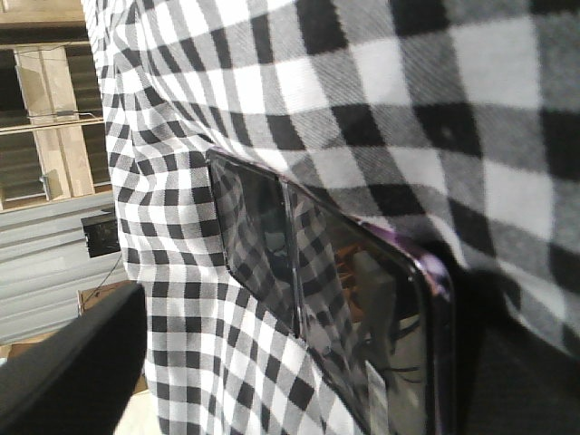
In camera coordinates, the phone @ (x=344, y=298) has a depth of 4 inches.
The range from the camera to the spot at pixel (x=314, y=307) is 4 inches.
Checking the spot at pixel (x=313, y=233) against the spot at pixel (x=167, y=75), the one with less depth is the spot at pixel (x=313, y=233).
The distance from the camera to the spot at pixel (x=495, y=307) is 3 inches.
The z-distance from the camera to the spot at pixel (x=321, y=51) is 3 inches.
